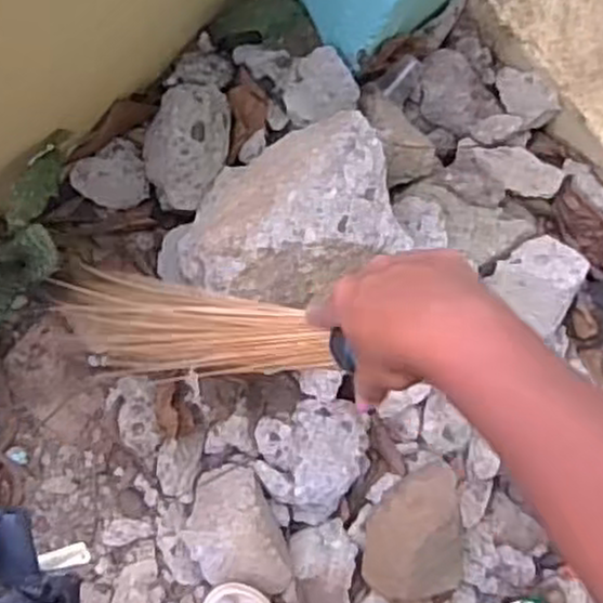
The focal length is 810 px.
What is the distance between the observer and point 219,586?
1.035m

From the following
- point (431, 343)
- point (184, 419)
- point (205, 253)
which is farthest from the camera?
point (184, 419)

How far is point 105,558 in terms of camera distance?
3.428 ft

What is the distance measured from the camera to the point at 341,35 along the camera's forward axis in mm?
1107

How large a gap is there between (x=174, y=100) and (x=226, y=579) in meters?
0.641

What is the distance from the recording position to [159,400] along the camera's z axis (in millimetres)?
1073

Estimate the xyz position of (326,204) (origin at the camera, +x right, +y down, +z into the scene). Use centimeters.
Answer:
(2.6, -11.2, 94.6)

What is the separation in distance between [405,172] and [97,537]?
644mm

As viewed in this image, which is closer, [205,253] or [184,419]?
[205,253]

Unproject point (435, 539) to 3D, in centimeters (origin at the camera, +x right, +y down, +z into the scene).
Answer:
(16.7, 30.3, 104.5)

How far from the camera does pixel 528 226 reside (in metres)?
1.141

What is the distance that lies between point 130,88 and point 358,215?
38.1 centimetres

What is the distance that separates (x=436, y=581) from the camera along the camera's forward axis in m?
1.091

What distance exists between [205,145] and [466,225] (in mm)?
374

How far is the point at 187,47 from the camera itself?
3.812ft

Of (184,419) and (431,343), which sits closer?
(431,343)

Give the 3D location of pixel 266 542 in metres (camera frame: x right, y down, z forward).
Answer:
(-0.046, 0.304, 1.015)

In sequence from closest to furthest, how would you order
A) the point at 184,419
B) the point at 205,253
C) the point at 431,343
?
the point at 431,343 → the point at 205,253 → the point at 184,419

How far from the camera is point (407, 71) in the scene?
117.8 cm

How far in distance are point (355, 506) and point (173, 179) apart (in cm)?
51.5

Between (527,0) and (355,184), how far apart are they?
44.5cm

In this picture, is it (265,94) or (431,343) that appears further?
(265,94)

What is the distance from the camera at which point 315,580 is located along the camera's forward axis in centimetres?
109.6
